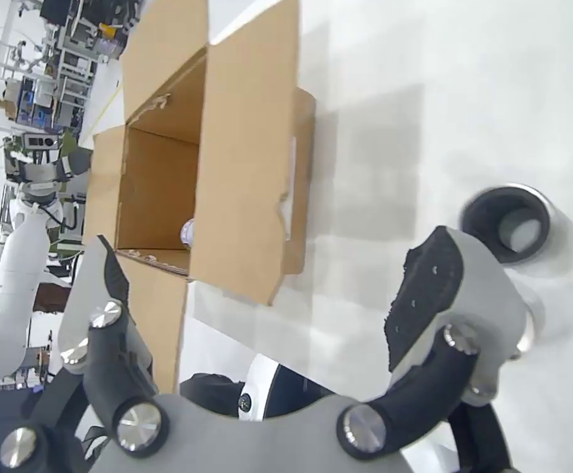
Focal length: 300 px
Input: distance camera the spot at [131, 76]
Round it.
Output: 18 inches
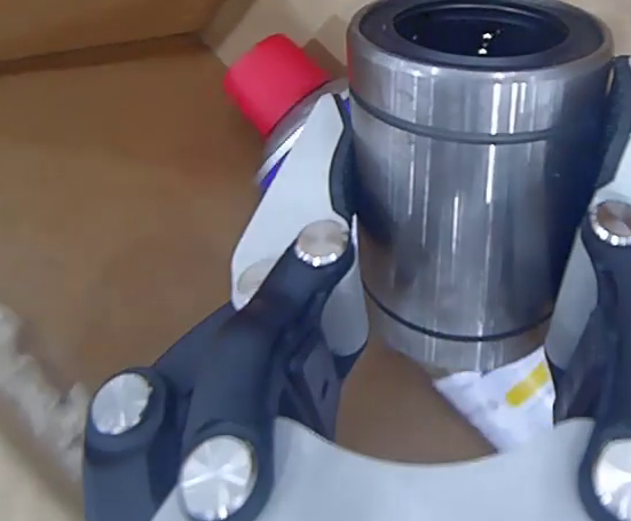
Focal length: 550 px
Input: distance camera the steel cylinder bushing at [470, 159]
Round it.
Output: 3 inches
